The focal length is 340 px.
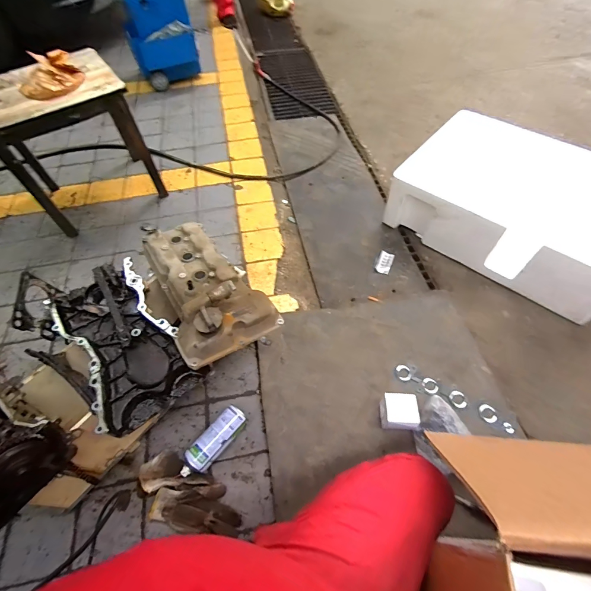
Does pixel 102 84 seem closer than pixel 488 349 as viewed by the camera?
No

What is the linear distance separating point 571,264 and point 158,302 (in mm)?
1152

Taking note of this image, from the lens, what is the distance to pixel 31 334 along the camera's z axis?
1105mm

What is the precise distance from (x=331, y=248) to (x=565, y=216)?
73.4 centimetres

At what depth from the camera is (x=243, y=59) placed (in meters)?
2.148

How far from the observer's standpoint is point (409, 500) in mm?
514

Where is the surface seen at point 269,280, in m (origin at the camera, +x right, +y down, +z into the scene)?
(-0.090, -0.052, 1.152)

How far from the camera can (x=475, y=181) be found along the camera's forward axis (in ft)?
3.702

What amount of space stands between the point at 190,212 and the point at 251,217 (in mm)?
262

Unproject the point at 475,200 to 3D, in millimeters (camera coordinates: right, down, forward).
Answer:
(569, -299, 1062)

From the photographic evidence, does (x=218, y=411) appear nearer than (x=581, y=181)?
Yes

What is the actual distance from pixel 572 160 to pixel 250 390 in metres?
1.316

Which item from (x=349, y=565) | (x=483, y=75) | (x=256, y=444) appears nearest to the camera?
(x=349, y=565)

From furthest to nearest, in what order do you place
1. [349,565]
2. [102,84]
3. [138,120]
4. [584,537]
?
[138,120], [102,84], [349,565], [584,537]

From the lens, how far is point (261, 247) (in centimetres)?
123.8

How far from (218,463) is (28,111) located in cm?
119.9

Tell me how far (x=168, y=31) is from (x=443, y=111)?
1.466 metres

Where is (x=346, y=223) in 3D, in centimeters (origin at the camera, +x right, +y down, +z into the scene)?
(20.0, -28.1, 132.4)

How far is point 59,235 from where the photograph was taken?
136.3 centimetres

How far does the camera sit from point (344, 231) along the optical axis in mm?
1305

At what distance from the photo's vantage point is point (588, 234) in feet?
3.263

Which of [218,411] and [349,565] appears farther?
[218,411]

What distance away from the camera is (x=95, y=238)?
1.322 metres
